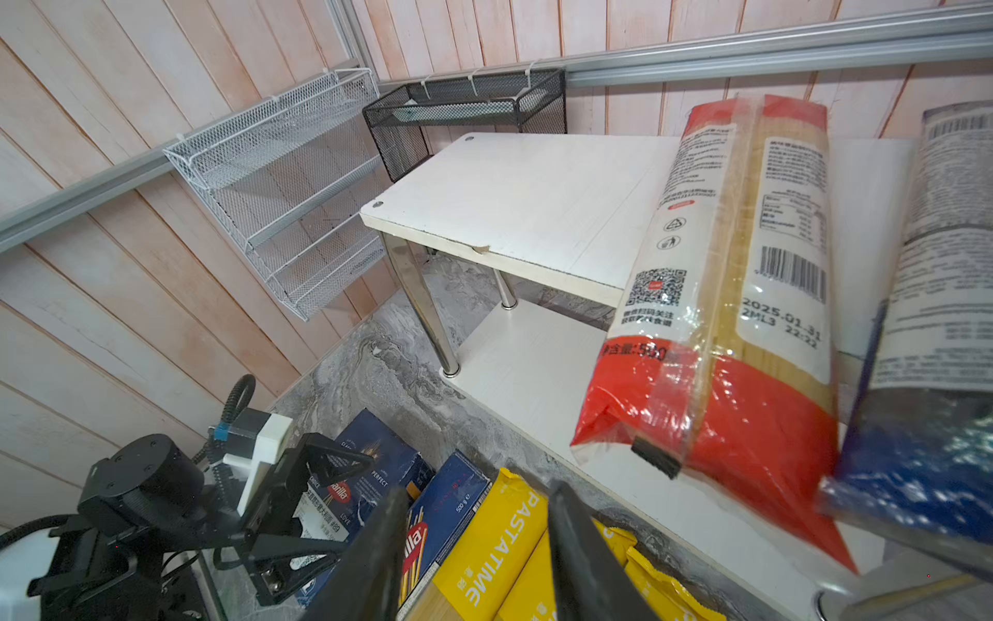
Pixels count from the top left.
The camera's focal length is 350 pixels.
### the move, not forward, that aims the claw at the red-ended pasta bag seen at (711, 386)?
To point right at the red-ended pasta bag, I need to shift 8.8 cm to the right and 0.4 cm up.

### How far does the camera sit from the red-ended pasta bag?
Judging by eye, the red-ended pasta bag is 13.1 cm from the camera.

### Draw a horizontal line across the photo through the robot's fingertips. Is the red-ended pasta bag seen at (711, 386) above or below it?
In the photo, the red-ended pasta bag seen at (711, 386) is above the robot's fingertips.

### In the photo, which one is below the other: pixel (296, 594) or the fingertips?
Pixel (296, 594) appears below the fingertips in the photo.

